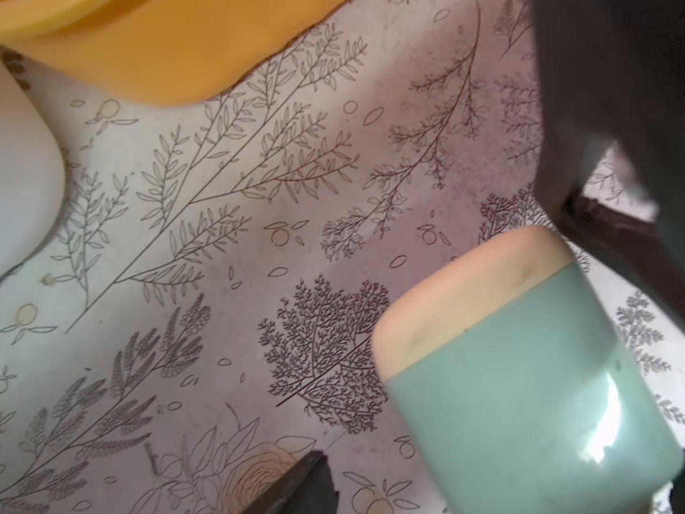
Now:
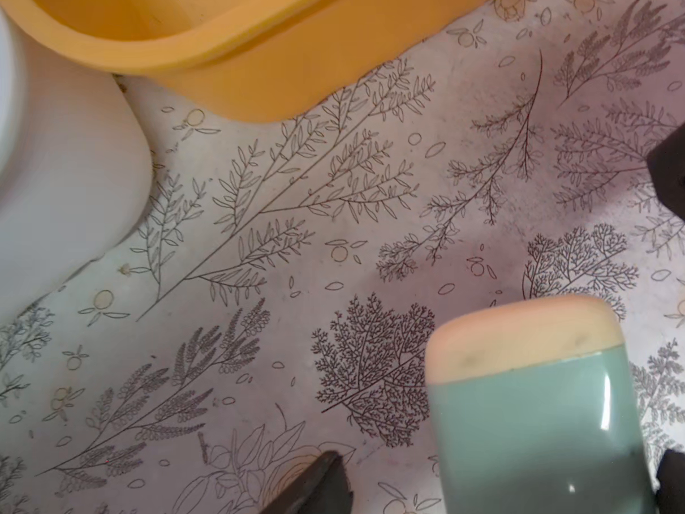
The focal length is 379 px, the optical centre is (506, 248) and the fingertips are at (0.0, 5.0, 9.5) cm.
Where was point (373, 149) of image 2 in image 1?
[306, 123]
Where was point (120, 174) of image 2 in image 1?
[25, 173]
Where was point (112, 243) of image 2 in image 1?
[26, 252]
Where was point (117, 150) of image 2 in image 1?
[17, 146]
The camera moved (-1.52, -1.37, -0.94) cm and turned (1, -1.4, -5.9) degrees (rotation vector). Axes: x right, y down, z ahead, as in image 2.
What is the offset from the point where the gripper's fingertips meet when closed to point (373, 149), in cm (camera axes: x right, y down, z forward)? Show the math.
Match in image 1: (306, 123)
Lens distortion: small
Corrected for the turn = (306, 123) rotated by (-1, 1.4, 5.9) degrees = (332, 113)
Parallax in x = 332 − 373 = -41 px
Pixels from centre = 332 − 506 = -174 px
Depth = (focal length × move right − pixels from centre × move ahead) / parallax = (379 × (-1.52) − (-174) × (-0.94)) / (-41) = (-576.08 − 163.56) / (-41) = -739.64 / (-41) = 18.0 cm
Right of the camera ≈ -6.3 cm
Down from the camera ≈ -4.4 cm
From the fingertips = (right, down, depth) − fingertips = (-6.3, -4.4, 18.0) − (0.0, 5.0, 9.5) = (-6.3, -9.4, 8.5) cm
Between the fingers? no
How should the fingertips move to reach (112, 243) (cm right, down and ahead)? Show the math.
Match in image 1: (26, 252)
Lens distortion: small
Corrected for the turn = (26, 252) rotated by (-1, 1.4, 5.9) degrees = (51, 211)
Parallax in x = 51 − 112 = -61 px
Pixels from centre = 51 − 506 = -455 px
Depth = (focal length × move right − pixels from centre × move ahead) / parallax = (379 × (-1.52) − (-455) × (-0.94)) / (-61) = (-576.08 − 427.7) / (-61) = -1003.78 / (-61) = 16.5 cm
Right of the camera = (x − centre x) × depth / focal length = (112 − 506) × 16.5 / 379 = -17.2 cm
Down from the camera = (y − centre y) × depth / focal length = (243 − 248) × 16.5 / 379 = -0.2 cm
From the fingertips = (right, down, depth) − fingertips = (-17.2, -0.2, 16.5) − (0.0, 5.0, 9.5) = (-17.2, -5.2, 7.0) cm
Between the fingers? no
